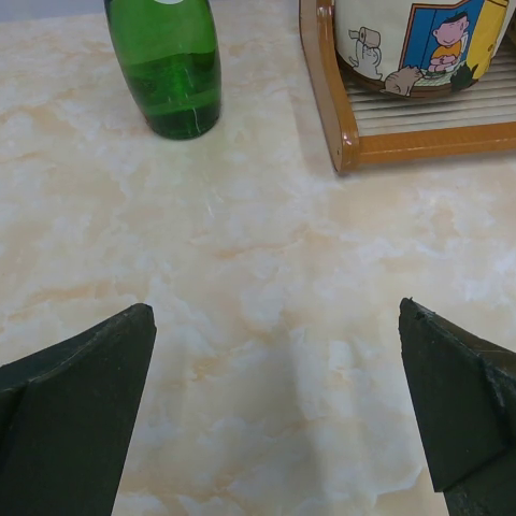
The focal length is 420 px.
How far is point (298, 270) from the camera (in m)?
0.255
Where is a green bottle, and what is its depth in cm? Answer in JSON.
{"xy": [163, 38], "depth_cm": 24.9}
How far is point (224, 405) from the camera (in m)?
0.215
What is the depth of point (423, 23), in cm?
25.2
